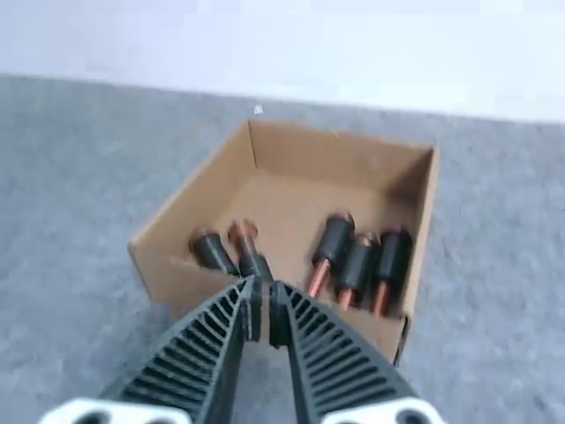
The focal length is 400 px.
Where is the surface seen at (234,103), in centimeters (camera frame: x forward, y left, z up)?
(45.4, 6.7, 12.4)

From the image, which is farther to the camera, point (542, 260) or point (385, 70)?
point (385, 70)

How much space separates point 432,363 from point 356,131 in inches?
9.80

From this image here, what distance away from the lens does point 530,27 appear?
35.5 centimetres

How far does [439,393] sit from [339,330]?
0.423 ft

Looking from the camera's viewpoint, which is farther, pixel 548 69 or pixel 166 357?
pixel 548 69

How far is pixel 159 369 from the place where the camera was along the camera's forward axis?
0.278ft

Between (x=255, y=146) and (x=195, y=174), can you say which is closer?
(x=195, y=174)

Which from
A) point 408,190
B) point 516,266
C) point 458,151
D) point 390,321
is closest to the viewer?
point 390,321

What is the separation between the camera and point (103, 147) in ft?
1.27

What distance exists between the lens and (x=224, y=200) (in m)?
0.30

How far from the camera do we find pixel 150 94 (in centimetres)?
48.0

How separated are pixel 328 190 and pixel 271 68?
0.19m

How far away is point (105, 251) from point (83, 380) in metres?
0.10

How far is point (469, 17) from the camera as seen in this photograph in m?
0.36

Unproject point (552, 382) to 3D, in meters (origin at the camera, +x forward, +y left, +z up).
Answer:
(0.200, -0.131, -0.085)

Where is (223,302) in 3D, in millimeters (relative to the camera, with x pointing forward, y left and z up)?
(115, 20, -26)

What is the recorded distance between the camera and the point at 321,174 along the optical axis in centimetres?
32.3

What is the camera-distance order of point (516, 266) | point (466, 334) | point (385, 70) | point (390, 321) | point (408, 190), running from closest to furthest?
point (390, 321)
point (466, 334)
point (516, 266)
point (408, 190)
point (385, 70)

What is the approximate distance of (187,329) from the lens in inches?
3.88

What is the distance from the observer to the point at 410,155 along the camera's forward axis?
11.26 inches

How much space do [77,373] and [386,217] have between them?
217 mm

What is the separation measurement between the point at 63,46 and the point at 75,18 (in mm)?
45
